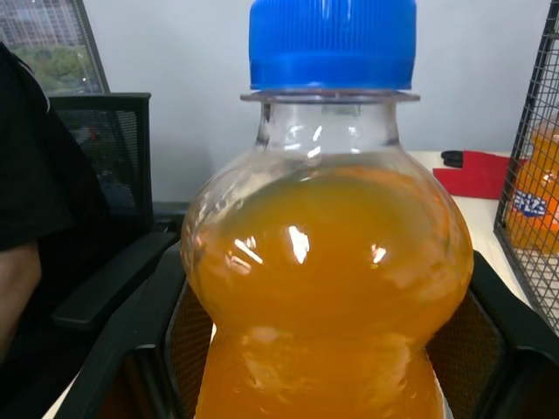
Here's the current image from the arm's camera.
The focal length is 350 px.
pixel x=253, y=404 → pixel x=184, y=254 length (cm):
3
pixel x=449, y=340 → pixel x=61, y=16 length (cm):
114
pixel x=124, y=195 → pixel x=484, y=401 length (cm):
80
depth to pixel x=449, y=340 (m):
0.07
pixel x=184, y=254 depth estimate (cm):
7
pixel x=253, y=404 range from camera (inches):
3
